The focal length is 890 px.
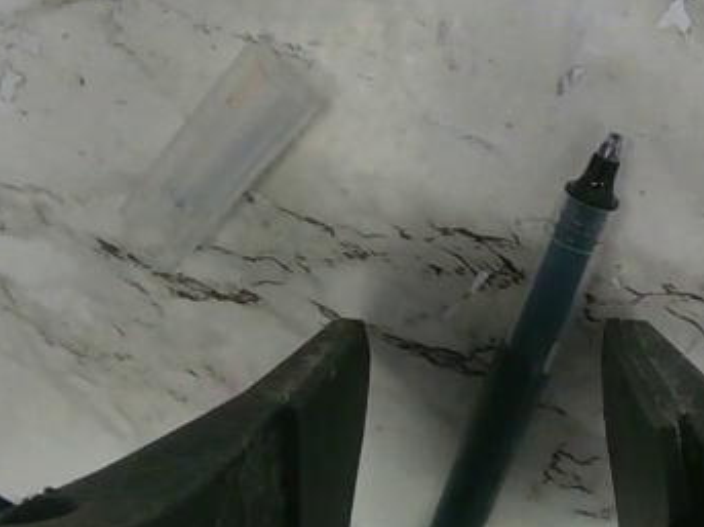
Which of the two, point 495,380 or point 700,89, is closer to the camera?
point 700,89

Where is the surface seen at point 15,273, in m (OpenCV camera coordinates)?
(-0.060, 0.002, 0.177)

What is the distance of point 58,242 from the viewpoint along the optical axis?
0.563 ft

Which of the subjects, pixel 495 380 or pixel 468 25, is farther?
pixel 495 380

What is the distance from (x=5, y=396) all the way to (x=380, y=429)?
75 mm

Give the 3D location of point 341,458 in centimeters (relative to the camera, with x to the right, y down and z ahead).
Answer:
(-0.1, 2.7, 12.8)

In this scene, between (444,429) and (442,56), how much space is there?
0.222 ft

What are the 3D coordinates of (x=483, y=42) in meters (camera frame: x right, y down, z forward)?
(0.020, -0.034, 0.134)

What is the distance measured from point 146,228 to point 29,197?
2.2cm

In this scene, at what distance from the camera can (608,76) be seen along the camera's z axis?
0.130 metres

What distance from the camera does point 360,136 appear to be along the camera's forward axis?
0.146 metres

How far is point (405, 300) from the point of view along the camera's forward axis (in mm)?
155

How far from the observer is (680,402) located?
0.098 meters

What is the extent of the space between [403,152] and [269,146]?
0.023 meters

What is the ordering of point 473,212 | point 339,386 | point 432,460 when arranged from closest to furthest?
point 339,386, point 473,212, point 432,460

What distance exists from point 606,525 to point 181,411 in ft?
0.271

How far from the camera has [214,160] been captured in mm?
156

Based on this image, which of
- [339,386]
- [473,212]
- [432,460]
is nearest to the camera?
[339,386]

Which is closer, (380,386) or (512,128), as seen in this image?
(512,128)

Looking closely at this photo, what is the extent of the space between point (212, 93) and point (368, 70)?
2.7cm

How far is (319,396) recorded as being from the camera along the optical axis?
112 millimetres

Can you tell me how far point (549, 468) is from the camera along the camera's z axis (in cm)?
16.0

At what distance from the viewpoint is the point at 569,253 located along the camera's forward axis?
0.465ft
